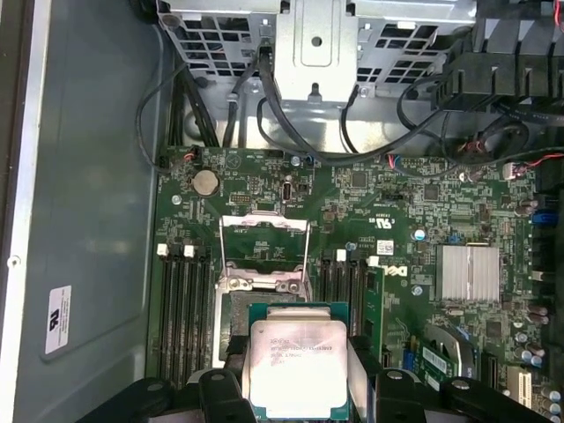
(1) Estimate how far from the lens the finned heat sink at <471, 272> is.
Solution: 0.265 metres
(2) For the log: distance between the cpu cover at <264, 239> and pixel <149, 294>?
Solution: 0.102 metres
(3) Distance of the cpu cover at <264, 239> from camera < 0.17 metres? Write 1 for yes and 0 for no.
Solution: 0
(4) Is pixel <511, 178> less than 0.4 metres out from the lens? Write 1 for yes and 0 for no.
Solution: 1
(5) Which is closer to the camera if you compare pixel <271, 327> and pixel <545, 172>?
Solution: pixel <271, 327>
